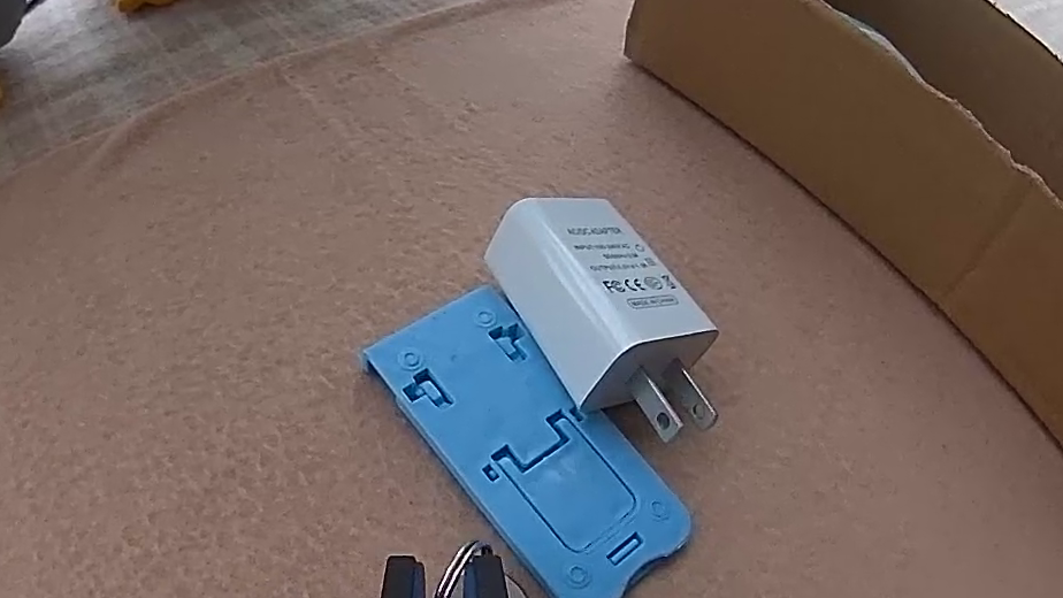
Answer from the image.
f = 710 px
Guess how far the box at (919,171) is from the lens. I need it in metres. The camera is 0.17 m from the box at (919,171).
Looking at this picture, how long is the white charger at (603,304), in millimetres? About 63 mm.
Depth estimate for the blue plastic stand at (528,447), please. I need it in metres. 0.15 m from the camera.
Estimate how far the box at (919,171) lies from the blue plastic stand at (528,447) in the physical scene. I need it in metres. Close to 0.15 m.
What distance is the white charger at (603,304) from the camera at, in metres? About 0.14 m from the camera.
